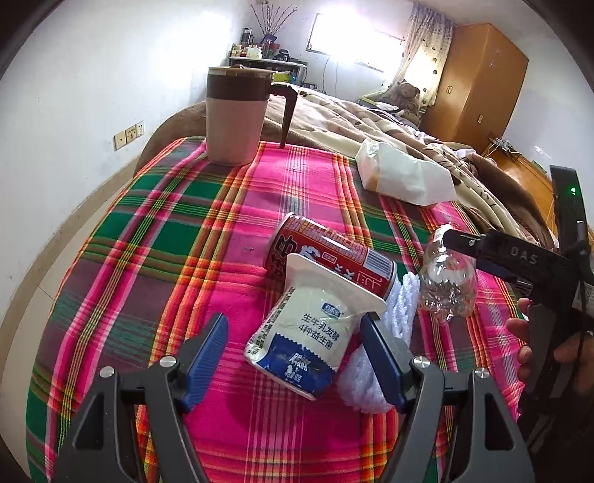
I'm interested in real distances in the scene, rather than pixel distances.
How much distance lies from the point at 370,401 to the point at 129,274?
189 millimetres

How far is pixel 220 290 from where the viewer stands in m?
0.159

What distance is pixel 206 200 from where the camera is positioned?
0.717 ft

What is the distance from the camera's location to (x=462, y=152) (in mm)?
1116

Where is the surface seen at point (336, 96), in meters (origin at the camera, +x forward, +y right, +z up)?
(2.010, 0.468, 1.733)

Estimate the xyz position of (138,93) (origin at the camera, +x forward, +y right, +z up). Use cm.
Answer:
(77.0, -83.0, 87.3)

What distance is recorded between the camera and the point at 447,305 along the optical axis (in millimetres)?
159

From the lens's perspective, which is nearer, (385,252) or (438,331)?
(438,331)

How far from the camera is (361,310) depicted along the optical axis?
0.377ft

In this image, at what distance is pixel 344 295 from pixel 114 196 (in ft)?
4.257

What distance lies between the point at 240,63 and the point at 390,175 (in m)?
2.276

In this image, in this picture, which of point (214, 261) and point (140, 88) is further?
point (140, 88)

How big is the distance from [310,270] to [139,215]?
0.179 meters

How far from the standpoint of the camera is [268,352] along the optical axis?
99 mm

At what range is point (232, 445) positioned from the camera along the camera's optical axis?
0.092 meters

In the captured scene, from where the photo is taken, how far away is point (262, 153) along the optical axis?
1.030 feet

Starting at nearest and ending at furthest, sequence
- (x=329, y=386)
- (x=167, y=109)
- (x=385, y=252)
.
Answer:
(x=329, y=386) → (x=385, y=252) → (x=167, y=109)
